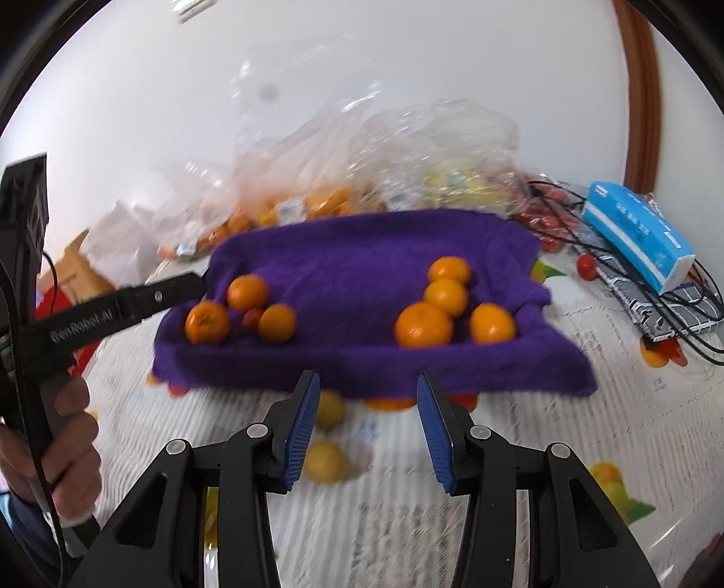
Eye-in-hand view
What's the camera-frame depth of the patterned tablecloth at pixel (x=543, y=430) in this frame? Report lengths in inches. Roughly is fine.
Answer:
About 6 inches
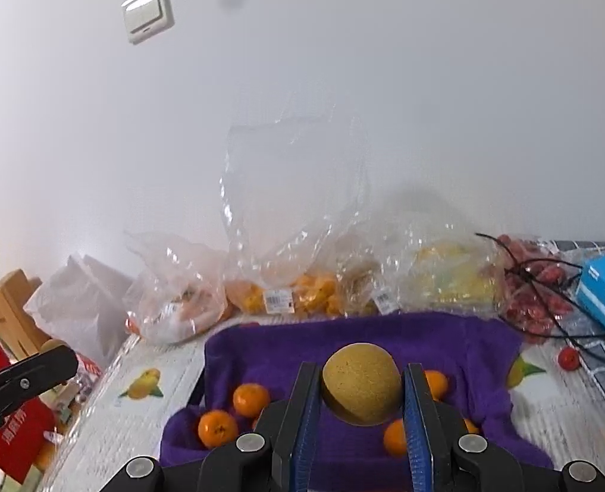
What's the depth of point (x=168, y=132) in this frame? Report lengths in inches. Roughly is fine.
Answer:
About 23 inches
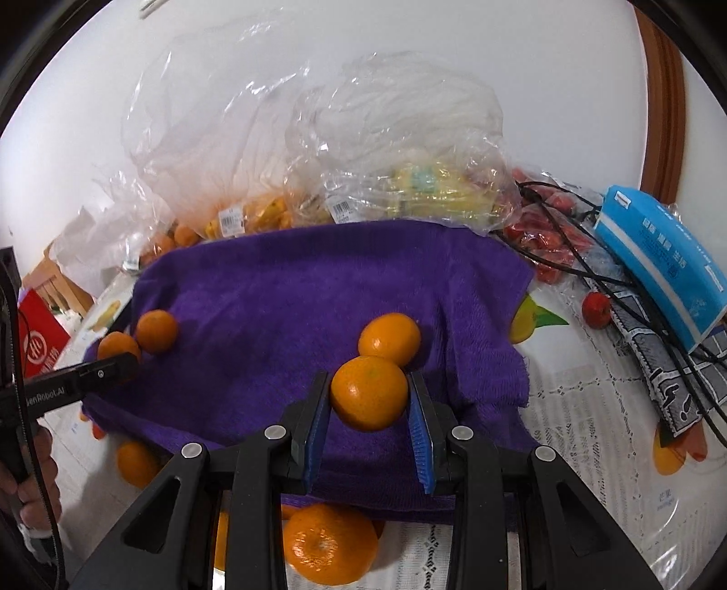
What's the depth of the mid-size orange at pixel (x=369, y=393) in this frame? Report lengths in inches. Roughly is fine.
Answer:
About 4 inches
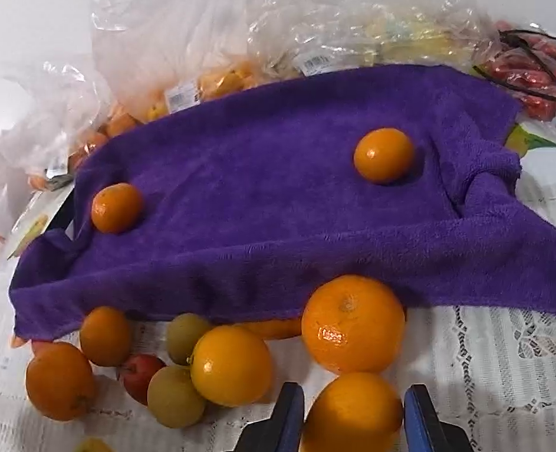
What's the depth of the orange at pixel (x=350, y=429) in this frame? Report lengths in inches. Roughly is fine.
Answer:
About 4 inches
